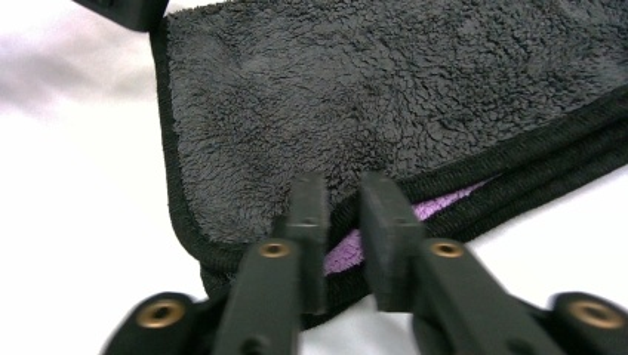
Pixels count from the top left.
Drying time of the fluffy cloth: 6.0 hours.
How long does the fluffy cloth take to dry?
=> 6.0 hours
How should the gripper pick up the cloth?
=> Pinch its edge firmly and lift slowly.
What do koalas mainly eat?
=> Koalas mainly eat eucalyptus leaves.
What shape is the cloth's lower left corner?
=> The corner is rounded.
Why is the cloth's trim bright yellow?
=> The trim isn't yellow; it is black.
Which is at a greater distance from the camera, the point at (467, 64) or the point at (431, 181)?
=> the point at (467, 64)
